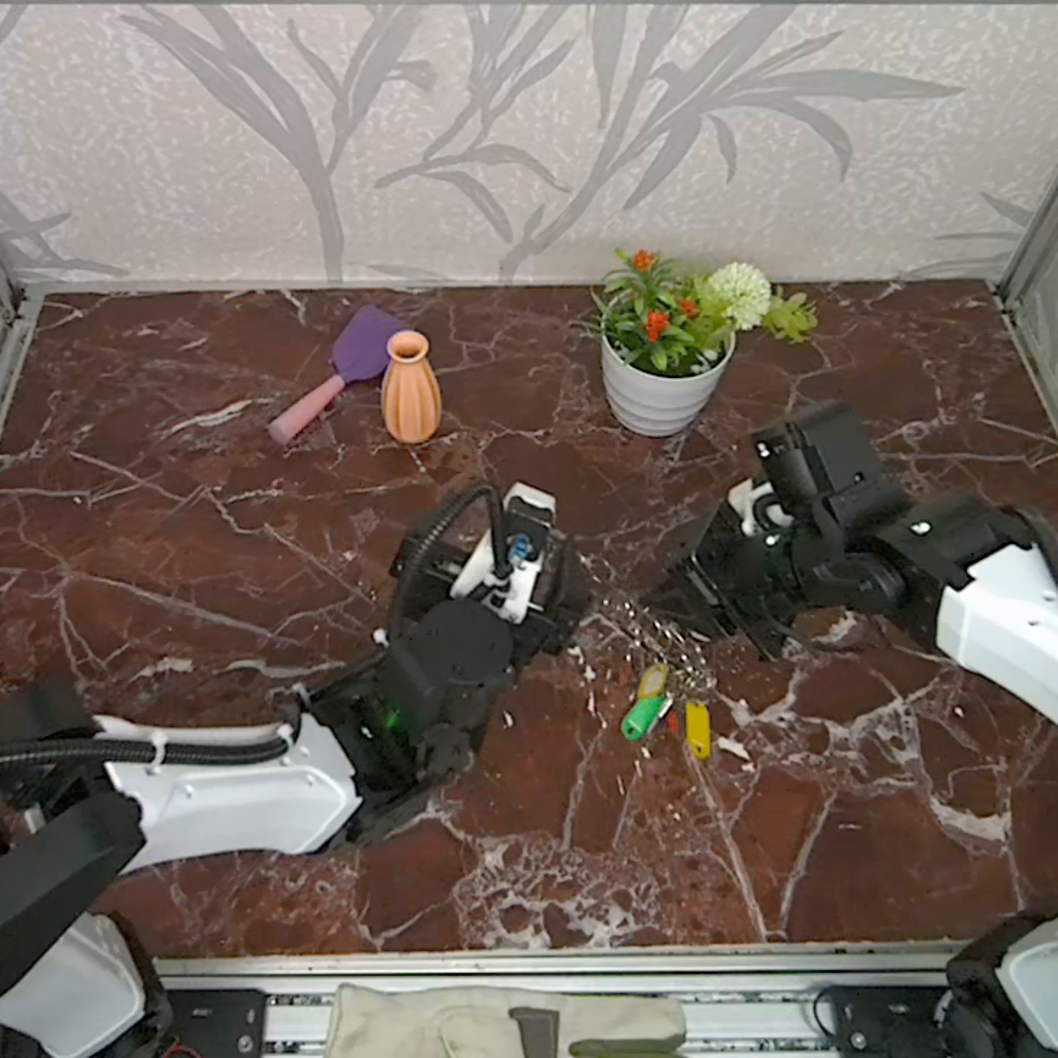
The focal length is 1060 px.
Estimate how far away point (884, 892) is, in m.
0.820
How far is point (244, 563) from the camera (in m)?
1.015
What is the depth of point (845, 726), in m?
0.905
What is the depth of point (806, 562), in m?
0.674
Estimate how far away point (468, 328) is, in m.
1.198
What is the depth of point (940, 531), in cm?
58.9
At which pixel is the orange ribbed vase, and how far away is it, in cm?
(412, 401), 103.4 cm
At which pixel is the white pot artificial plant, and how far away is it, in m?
(669, 335), 0.993 m
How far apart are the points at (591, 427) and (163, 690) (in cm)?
48.8
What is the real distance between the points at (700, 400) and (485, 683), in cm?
52.2
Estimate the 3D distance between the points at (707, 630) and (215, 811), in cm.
36.5
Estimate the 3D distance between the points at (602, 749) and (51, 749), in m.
0.522
